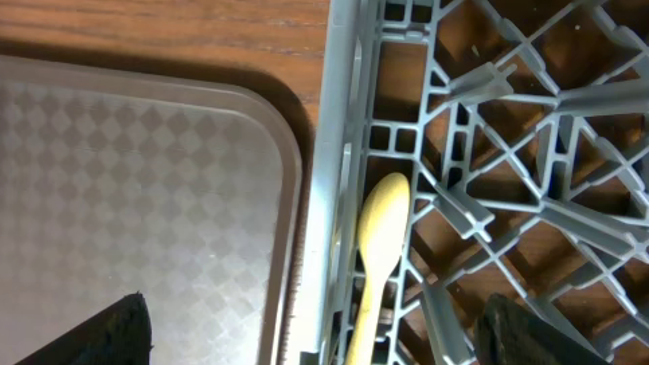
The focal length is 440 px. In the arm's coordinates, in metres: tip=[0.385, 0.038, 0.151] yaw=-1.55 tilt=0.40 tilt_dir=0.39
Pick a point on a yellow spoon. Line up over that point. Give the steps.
Yellow spoon: pixel (383, 220)
Spot straight below the gripper: (335, 259)
Gap right in the picture ≈ 0.017 m
Gap up in the picture ≈ 0.004 m
Picture right, in the arm's axes = (cos(yaw), sin(yaw)) = (cos(-1.55), sin(-1.55)) = (0.021, -1.000)
Picture up, in the arm's axes = (-sin(yaw), cos(yaw)) = (1.000, 0.021)
Move = gap right × picture right + gap up × picture up = 0.017 × (0.021, -1.000) + 0.004 × (1.000, 0.021) = (0.004, -0.017) m
New position = tip + move = (0.385, 0.038) + (0.004, -0.017) = (0.389, 0.021) m
Distance to move = √(0.004² + (-0.017)²) = 0.017 m
Lined up already (within 0.02 m)? 0.017 < 0.02, so yes
